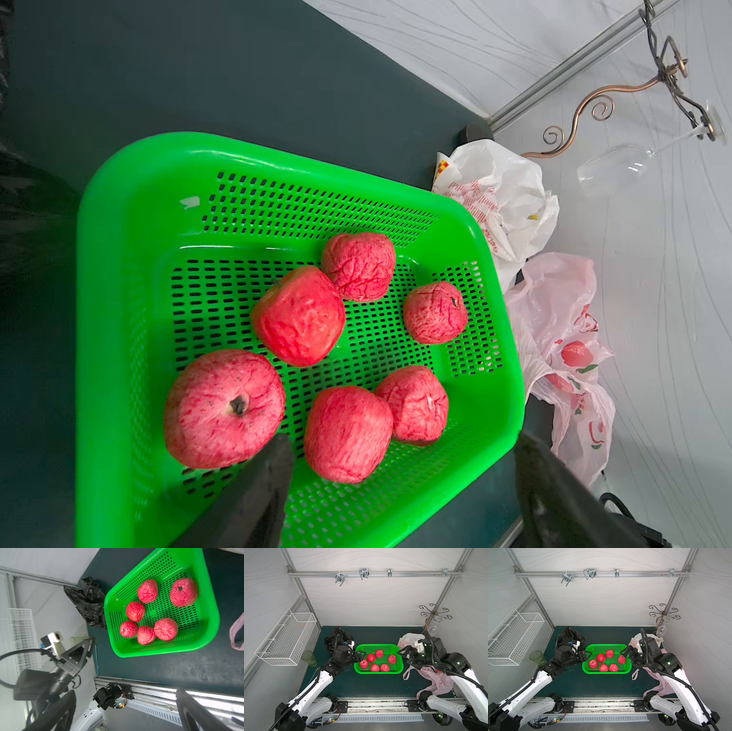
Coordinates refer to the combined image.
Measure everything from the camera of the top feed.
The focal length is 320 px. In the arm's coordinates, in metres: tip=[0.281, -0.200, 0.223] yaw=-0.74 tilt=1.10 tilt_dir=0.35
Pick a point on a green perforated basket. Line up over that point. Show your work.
Green perforated basket: at (103, 294)
Spot straight below the gripper: (245, 446)
Gap right in the image ≈ -0.084 m
Gap up in the image ≈ 0.062 m
Image right, in the arm's axes = (cos(yaw), sin(yaw)) = (cos(-0.74), sin(-0.74)) = (0.738, -0.674)
Image up, in the arm's axes = (-sin(yaw), cos(yaw)) = (0.674, 0.738)
Move = gap right × image right + gap up × image up = -0.084 × (0.738, -0.674) + 0.062 × (0.674, 0.738) = (-0.020, 0.102) m
Target = tip + move = (0.281, -0.200) + (-0.020, 0.102) = (0.261, -0.098) m
Length of the move = √((-0.020)² + 0.102²) = 0.104 m
Lined up already (within 0.02 m)? 0.104 ≥ 0.02, so no
